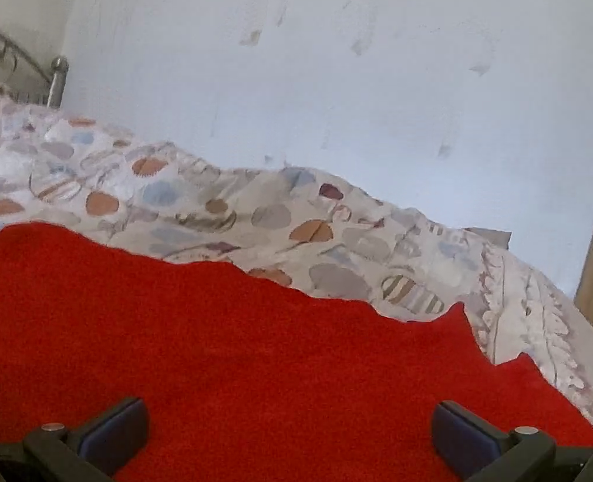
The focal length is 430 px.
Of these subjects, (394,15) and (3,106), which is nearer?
(3,106)

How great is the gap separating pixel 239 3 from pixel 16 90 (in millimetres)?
988

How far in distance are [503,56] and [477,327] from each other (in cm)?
126.9

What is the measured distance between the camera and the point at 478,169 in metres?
1.377

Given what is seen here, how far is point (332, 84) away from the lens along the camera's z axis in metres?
1.474

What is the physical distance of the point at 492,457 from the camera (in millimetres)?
85

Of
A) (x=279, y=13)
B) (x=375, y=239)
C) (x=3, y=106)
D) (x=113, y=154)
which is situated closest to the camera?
(x=375, y=239)

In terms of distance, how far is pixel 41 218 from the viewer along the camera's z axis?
48.9 cm

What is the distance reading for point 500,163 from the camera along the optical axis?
135.6cm

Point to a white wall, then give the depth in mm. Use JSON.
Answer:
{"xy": [344, 41], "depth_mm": 1450}

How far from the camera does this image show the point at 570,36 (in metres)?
1.238

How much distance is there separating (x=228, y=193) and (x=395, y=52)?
1.050 m

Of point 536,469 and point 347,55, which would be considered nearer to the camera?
point 536,469

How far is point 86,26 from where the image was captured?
1691mm

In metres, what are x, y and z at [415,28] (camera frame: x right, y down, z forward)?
(0.417, -0.761, 1.383)

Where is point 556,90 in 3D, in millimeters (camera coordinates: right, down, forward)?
(901, -554, 1277)

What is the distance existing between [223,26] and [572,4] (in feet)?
4.382

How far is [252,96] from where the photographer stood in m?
1.547
